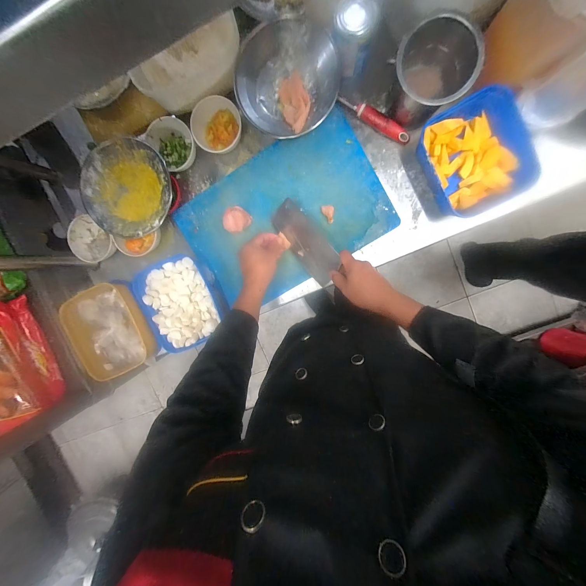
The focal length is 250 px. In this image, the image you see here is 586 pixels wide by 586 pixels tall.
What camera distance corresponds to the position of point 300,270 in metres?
0.58

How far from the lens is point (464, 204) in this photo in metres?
0.54

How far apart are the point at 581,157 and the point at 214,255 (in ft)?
2.82

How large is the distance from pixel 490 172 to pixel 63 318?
0.98 meters

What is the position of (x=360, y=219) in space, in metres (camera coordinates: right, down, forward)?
(0.151, -0.164, 0.550)

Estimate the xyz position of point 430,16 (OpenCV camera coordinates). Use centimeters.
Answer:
(20.8, -41.8, 37.3)

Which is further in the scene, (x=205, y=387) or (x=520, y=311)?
(x=520, y=311)

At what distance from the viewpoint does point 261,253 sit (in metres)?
0.49

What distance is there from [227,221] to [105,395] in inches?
20.64

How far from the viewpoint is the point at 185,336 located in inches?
23.49

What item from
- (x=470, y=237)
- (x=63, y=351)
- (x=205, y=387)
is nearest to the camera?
(x=205, y=387)

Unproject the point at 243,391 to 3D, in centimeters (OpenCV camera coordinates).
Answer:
(-8.6, 16.9, 42.4)

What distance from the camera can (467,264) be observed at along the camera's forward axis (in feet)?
4.42

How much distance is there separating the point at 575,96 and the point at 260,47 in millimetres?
540

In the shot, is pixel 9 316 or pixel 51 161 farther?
pixel 51 161

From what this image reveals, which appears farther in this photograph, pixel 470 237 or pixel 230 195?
pixel 470 237

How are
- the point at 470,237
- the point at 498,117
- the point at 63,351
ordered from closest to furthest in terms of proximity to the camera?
the point at 498,117
the point at 63,351
the point at 470,237

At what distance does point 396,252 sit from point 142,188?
0.59 meters

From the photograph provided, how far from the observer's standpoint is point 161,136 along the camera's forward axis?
55.5 cm

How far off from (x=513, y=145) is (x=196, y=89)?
2.094 feet

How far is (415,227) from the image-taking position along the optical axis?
0.56 m

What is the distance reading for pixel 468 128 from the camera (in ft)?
1.66

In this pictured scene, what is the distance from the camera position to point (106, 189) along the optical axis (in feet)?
1.81
